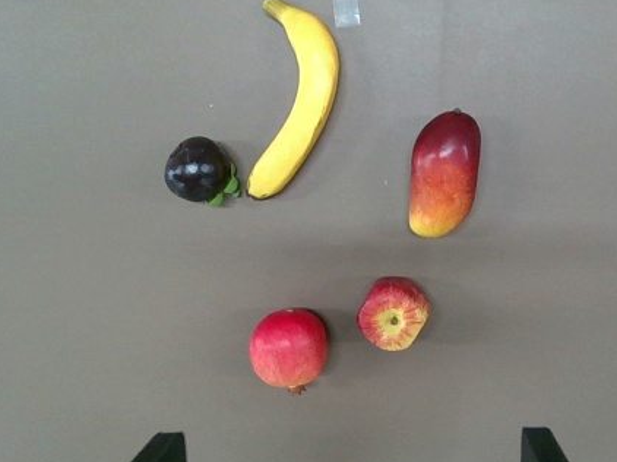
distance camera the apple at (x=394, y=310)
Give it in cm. 54.0 centimeters
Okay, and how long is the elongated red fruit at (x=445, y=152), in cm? 11.5 centimeters
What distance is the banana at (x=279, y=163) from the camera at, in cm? 53.8 centimeters
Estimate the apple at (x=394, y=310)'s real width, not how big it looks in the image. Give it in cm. 5.9 centimeters
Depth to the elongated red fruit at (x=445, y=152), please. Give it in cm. 51.1 centimeters
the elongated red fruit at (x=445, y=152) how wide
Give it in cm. 6.0 centimeters
